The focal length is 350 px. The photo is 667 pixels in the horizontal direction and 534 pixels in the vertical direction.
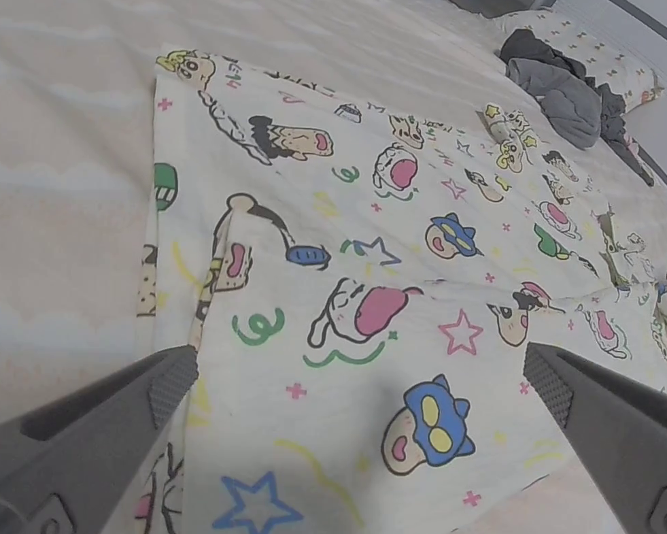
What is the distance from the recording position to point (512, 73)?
657 millimetres

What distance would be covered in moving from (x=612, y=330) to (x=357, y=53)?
40.8 cm

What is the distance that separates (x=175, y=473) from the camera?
0.11 m

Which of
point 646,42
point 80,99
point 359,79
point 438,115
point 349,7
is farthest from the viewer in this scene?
point 646,42

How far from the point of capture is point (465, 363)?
177 mm

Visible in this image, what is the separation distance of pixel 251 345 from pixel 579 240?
36.2cm

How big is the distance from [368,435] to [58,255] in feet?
0.49

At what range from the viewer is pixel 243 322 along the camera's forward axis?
146 mm

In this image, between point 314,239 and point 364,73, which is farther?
point 364,73

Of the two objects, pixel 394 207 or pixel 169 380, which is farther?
pixel 394 207

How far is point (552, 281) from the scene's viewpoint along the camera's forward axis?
274mm

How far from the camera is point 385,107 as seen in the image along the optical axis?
12.85 inches

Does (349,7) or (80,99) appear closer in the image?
(80,99)

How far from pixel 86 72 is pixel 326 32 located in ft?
0.99

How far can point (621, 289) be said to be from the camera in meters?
0.30

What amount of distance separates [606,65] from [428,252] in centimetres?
137.5

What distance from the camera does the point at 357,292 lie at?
16.0 cm

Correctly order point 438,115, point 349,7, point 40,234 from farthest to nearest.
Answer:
point 349,7, point 438,115, point 40,234

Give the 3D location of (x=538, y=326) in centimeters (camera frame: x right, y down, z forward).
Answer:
(12.7, 4.3, 20.6)

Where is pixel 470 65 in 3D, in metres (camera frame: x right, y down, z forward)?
(0.270, -0.385, 0.582)

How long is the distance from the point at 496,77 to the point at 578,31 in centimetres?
100.8

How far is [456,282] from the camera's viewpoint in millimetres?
220

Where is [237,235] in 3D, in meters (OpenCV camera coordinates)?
(-0.044, -0.013, 0.161)
